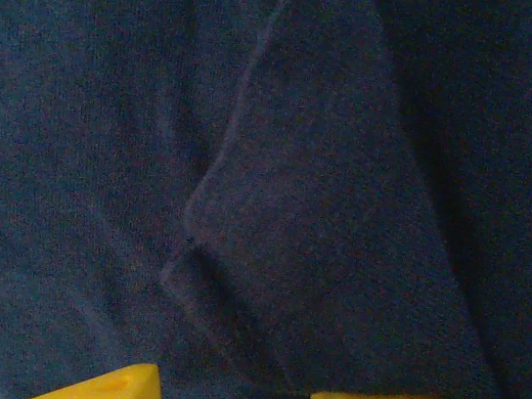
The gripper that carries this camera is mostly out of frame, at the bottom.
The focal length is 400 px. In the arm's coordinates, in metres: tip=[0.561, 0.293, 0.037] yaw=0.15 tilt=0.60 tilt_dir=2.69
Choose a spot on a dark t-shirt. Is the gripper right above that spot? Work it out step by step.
Dark t-shirt: pixel (278, 195)
Spot straight below the gripper: (246, 372)
Gap right in the picture ≈ 0.013 m
Gap up in the picture ≈ 0.044 m
Picture right, in the arm's axes = (cos(yaw), sin(yaw)) = (cos(0.15), sin(0.15)) = (0.989, 0.149)
Picture up, in the arm's axes = (-sin(yaw), cos(yaw)) = (-0.149, 0.989)
Move = gap right * picture right + gap up * picture up = 0.013 * (0.989, 0.149) + 0.044 * (-0.149, 0.989) = (0.006, 0.045) m
New position = tip + move = (0.561, 0.293) + (0.006, 0.045) = (0.567, 0.338) m
Length of the move = sqrt(0.006^2 + 0.045^2) = 0.045 m
Lined up (within 0.02 m)? 0.045 >= 0.02, so no
